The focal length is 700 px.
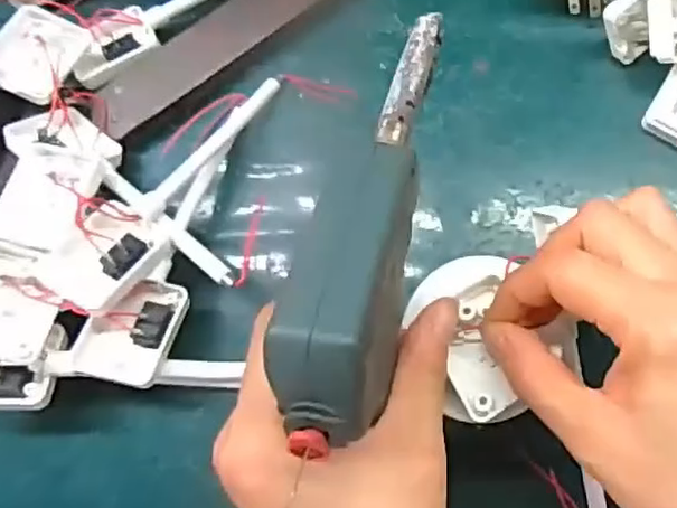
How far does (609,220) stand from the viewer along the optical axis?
24.3 cm

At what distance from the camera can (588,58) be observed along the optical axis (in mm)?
363

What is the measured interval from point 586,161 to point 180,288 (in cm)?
21.7

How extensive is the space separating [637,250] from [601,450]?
0.223ft

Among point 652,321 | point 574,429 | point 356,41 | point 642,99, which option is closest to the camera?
point 652,321

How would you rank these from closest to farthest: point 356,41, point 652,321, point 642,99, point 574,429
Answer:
point 652,321 → point 574,429 → point 642,99 → point 356,41

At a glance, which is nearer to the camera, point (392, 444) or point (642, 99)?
point (392, 444)

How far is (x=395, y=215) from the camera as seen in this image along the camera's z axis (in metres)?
0.225

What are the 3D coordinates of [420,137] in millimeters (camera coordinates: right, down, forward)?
(46, -64, 378)

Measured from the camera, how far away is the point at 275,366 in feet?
0.681

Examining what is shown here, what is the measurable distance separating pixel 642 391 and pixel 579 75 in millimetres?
214

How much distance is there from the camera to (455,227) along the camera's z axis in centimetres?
36.6

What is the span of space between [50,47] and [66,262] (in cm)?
12.9

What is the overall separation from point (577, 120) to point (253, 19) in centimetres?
19.3

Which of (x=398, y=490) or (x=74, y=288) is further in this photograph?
(x=74, y=288)

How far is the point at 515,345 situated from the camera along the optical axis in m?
0.257

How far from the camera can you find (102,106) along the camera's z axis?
41.8cm

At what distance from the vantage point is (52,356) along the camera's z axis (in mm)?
365

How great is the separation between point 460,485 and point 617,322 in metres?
0.294

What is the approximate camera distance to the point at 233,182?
1.346 ft

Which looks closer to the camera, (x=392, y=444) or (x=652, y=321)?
(x=652, y=321)

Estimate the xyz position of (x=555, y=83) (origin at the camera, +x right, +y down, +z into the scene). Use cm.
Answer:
(12.2, -9.5, 36.8)

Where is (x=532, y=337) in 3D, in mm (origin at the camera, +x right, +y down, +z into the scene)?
(73, 31, 256)
